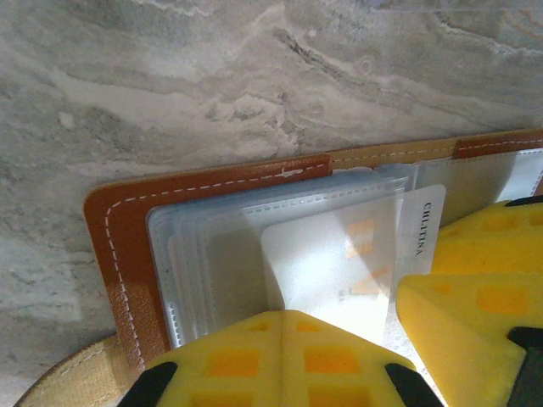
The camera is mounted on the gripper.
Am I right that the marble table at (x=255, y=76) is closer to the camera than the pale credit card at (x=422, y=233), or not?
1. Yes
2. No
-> 1. Yes
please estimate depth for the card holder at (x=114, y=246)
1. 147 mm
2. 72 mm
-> 2. 72 mm
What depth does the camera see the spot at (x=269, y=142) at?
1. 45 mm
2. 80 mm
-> 2. 80 mm
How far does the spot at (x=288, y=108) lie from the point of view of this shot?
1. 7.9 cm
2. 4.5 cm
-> 1. 7.9 cm
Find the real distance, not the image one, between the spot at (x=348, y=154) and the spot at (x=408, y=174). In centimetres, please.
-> 1.8 cm
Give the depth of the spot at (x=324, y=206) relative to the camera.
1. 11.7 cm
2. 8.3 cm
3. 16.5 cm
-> 2. 8.3 cm
